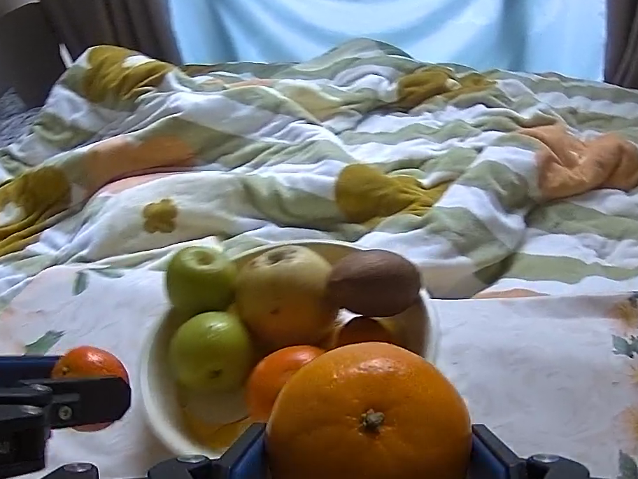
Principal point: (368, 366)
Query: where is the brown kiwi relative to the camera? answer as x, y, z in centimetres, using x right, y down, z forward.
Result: (0.4, -1.8, 30.3)
